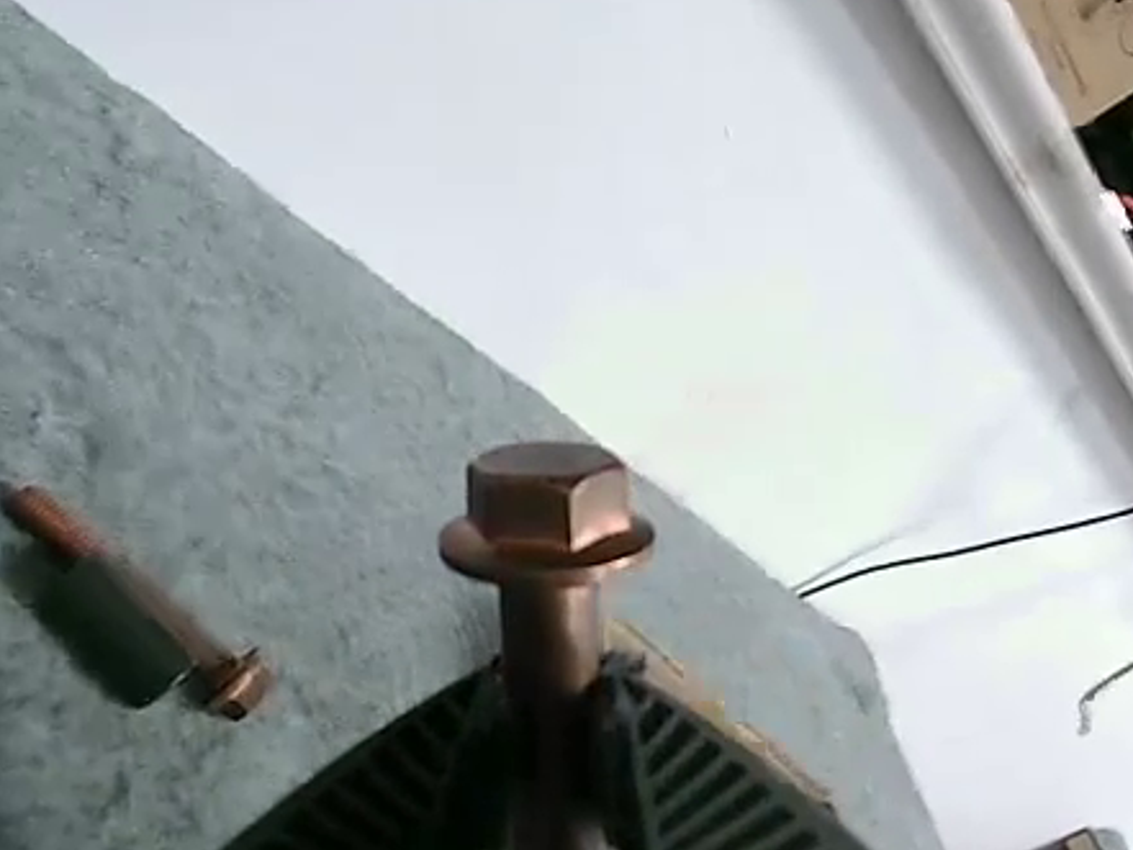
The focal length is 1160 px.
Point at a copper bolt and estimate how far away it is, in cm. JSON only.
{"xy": [237, 679], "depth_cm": 28.2}
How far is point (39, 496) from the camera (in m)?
0.27
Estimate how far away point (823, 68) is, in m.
0.51
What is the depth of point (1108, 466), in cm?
80.6
